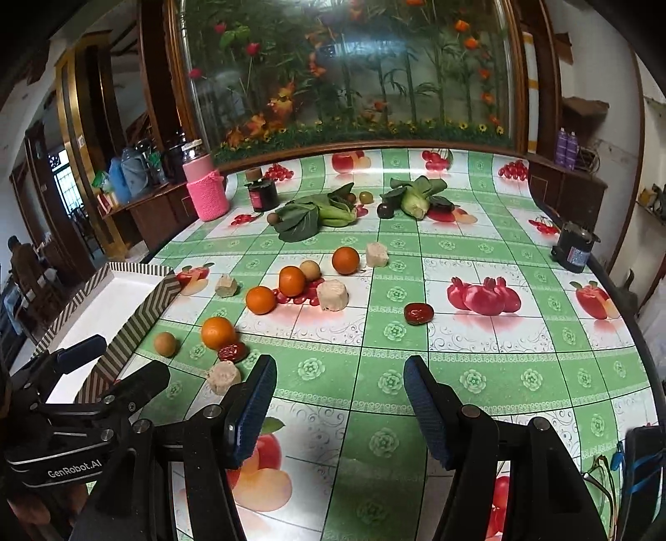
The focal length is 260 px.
(1) For this image, is point (456,330) less than 10 centimetres away from the camera?
Solution: No.
(2) How much farther from the viewer is point (272,247) than point (414,390)?
Solution: 27.6 centimetres.
(3) how far apart point (354,273) and point (272,247)
Solution: 14.3 centimetres.
(4) Point (229,240) — depth?
Solution: 41.6 centimetres.
(5) Estimate how far from the lens point (267,139) is.
Solution: 114.3 centimetres.
(6) What distance is point (354,273) from the camera at?
Solution: 29.7 centimetres.
(7) For this image, determine the depth of point (384,293).
Solution: 26.6 centimetres.
